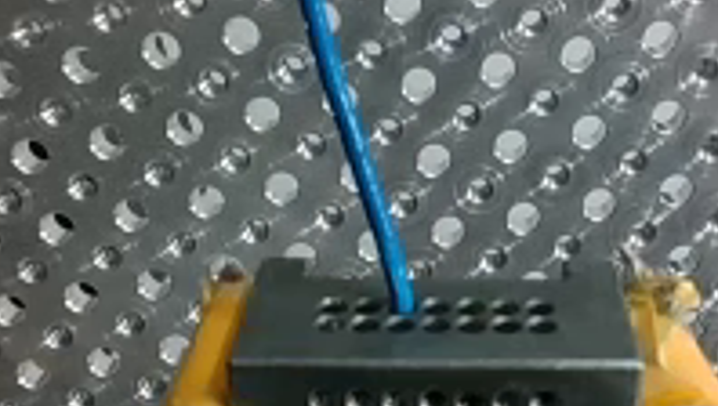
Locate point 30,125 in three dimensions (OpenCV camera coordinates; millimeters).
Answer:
(-84, -20, 292)

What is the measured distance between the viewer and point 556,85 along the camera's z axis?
0.295m

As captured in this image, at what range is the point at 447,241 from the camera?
312 mm

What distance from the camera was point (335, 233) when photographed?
0.312m

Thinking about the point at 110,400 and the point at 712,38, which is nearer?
the point at 712,38

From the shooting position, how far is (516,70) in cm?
29.4

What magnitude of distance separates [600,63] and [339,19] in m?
0.071

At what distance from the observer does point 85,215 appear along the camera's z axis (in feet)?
0.990

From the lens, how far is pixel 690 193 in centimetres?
30.2

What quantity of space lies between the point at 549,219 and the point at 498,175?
2.0 cm

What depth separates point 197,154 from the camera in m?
0.302

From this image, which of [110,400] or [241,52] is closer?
[241,52]

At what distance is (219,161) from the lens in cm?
30.3

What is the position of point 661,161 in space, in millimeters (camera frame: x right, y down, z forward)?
(84, -12, 300)

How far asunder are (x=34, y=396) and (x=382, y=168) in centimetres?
12.1

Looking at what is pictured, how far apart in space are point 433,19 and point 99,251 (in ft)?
0.367

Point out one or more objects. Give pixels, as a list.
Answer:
- blue cable [328, 77]
- grey connector [429, 342]
